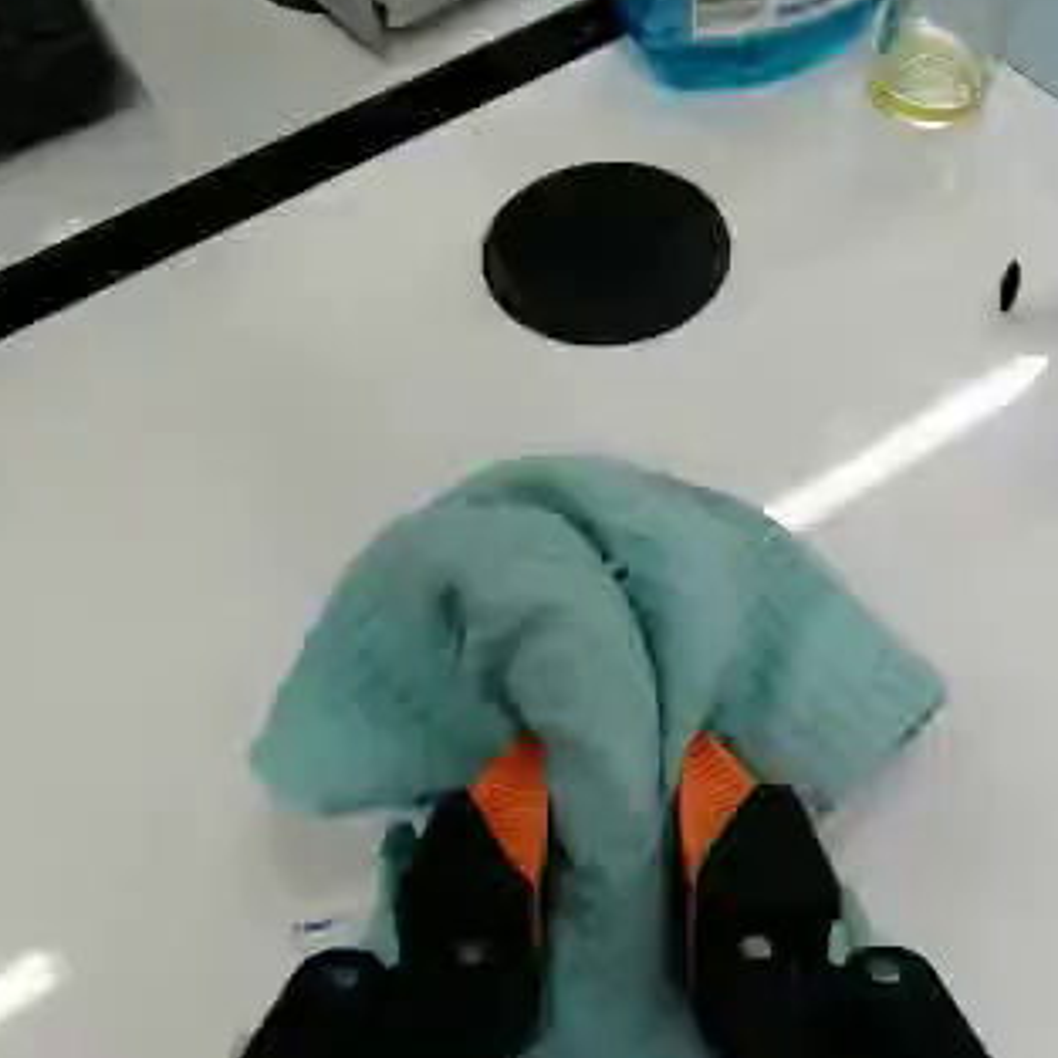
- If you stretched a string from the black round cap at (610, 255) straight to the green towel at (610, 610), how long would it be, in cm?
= 20.0
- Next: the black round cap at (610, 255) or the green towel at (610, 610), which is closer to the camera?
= green towel
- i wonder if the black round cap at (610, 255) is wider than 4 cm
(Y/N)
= Y
